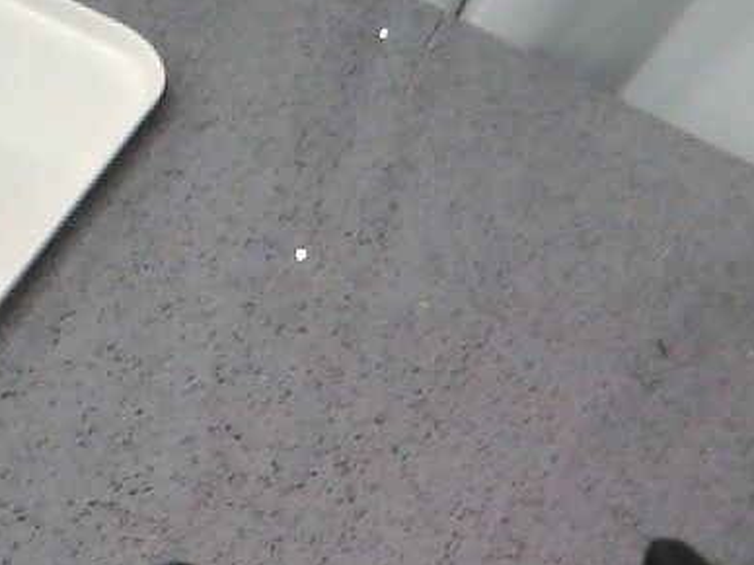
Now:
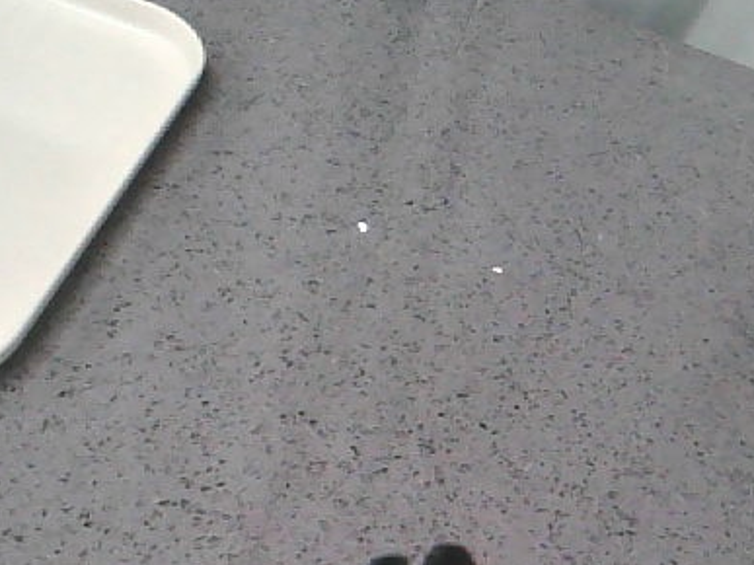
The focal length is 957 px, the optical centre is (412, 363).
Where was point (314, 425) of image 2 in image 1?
[239, 440]
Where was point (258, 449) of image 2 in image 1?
[184, 458]
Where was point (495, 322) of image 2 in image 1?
[416, 354]
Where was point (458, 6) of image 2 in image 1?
[412, 46]
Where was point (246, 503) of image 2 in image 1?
[170, 508]
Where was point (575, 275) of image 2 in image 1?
[494, 314]
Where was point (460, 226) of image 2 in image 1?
[393, 260]
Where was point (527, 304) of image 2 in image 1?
[446, 339]
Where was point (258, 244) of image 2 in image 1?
[201, 264]
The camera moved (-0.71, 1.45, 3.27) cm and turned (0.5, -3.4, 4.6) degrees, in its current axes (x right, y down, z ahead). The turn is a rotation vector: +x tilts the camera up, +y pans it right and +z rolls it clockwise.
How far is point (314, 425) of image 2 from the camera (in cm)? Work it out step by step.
Match in image 1: (239, 440)
Lens distortion: small
With the camera's turn undone = (239, 440) rotated by (-0.5, 3.4, -4.6) degrees = (304, 459)
Disparity in y = 459 - 425 = 34 px
Pixels from centre = 459 - 363 = 96 px
Depth = (focal length × move down - pixels from centre × move ahead) / disparity = (957 × 1.45 - 96 × 3.27) / 34 = (1387.65 - 313.92) / 34 = 1073.73 / 34 = 31.6 cm
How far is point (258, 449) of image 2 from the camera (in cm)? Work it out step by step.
Match in image 1: (184, 458)
Lens distortion: small
With the camera's turn undone = (184, 458) rotated by (-0.5, 3.4, -4.6) degrees = (252, 481)
Disparity in y = 481 - 449 = 32 px
Pixels from centre = 481 - 363 = 118 px
Depth = (focal length × move down - pixels from centre × move ahead) / disparity = (957 × 1.45 - 118 × 3.27) / 32 = (1387.65 - 385.86) / 32 = 1001.79 / 32 = 31.3 cm
